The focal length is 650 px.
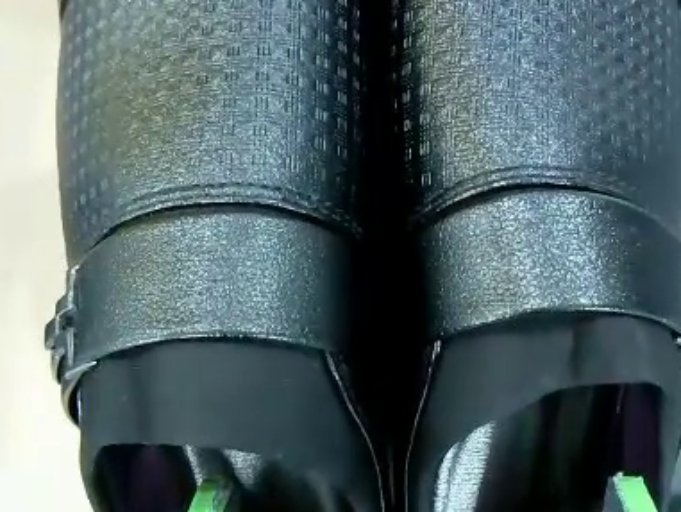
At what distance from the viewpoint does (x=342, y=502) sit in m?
0.107

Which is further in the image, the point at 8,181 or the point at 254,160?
the point at 8,181

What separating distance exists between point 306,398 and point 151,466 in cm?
4.3

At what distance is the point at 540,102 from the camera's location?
11.8cm

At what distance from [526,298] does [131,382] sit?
6.6cm

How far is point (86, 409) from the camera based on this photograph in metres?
0.107

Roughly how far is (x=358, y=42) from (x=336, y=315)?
0.064 meters

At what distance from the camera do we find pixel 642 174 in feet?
0.384

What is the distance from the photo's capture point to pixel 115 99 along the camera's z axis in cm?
11.8

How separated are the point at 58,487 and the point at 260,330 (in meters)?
0.260

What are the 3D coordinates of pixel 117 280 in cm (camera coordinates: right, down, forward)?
(-3.9, 0.4, 10.7)

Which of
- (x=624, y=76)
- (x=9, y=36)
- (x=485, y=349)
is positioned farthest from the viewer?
(x=9, y=36)

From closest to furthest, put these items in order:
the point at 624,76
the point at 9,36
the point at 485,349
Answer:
the point at 485,349
the point at 624,76
the point at 9,36

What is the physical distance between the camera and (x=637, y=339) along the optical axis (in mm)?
98

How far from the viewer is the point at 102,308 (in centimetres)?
10.7

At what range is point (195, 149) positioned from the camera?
0.367ft

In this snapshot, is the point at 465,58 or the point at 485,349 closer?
the point at 485,349

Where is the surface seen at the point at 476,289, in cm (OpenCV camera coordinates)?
(2.2, 0.5, 10.5)

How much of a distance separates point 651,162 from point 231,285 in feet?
0.281

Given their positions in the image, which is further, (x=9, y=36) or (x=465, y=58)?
(x=9, y=36)

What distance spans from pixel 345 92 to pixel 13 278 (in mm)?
234

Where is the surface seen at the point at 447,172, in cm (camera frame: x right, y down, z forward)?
(1.9, -1.5, 11.7)

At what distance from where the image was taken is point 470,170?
11.4 cm
